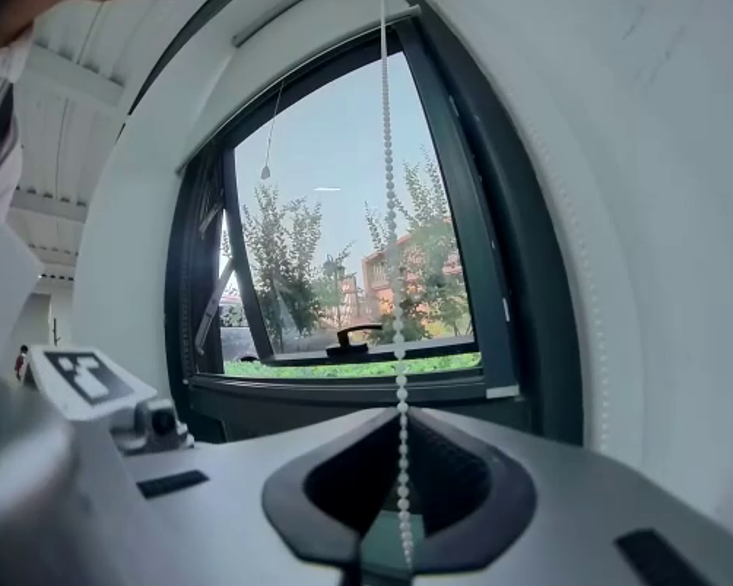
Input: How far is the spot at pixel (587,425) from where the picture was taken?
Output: 10.2 cm
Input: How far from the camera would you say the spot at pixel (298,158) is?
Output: 55.6 cm
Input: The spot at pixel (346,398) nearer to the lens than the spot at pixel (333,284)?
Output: yes
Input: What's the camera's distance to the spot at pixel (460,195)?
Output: 21.3 cm
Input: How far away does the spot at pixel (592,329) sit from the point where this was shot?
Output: 10.3 cm
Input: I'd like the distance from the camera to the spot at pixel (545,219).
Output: 14.2 cm
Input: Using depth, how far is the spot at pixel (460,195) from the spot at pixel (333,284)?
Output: 39.2 cm
